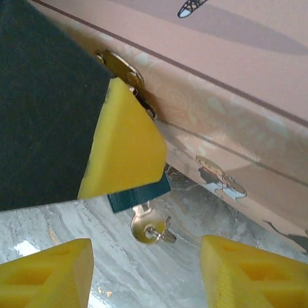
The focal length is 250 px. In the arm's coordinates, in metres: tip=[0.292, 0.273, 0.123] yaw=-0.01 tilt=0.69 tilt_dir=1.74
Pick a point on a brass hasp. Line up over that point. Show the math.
Brass hasp: at (120, 67)
Where the gripper would land: (165, 231)
Gap right in the image ≈ -0.005 m
Gap up in the image ≈ 0.064 m
Image right, in the arm's axes = (cos(yaw), sin(yaw)) = (cos(-0.01), sin(-0.01)) = (1.000, -0.010)
Image up, in the arm's axes = (-sin(yaw), cos(yaw)) = (0.010, 1.000)
Move = gap right × image right + gap up × image up = -0.005 × (1.000, -0.010) + 0.064 × (0.010, 1.000) = (-0.004, 0.064) m
Goal = tip + move = (0.292, 0.273) + (-0.004, 0.064) = (0.288, 0.337) m
Distance to move = √((-0.004)² + 0.064²) = 0.064 m
Lined up before moving (within 0.02 m)? 0.064 ≥ 0.02, so no
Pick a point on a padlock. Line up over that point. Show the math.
Padlock: at (137, 196)
Where the gripper would land: (165, 231)
Gap right in the image ≈ -0.002 m
Gap up in the image ≈ 0.020 m
Image right, in the arm's axes = (cos(yaw), sin(yaw)) = (cos(-0.01), sin(-0.01)) = (1.000, -0.010)
Image up, in the arm's axes = (-sin(yaw), cos(yaw)) = (0.010, 1.000)
Move = gap right × image right + gap up × image up = -0.002 × (1.000, -0.010) + 0.020 × (0.010, 1.000) = (-0.002, 0.020) m
Goal = tip + move = (0.292, 0.273) + (-0.002, 0.020) = (0.290, 0.293) m
Distance to move = √((-0.002)² + 0.020²) = 0.02010 m
Lined up before moving (within 0.02 m)? 0.02010 ≥ 0.02, so no
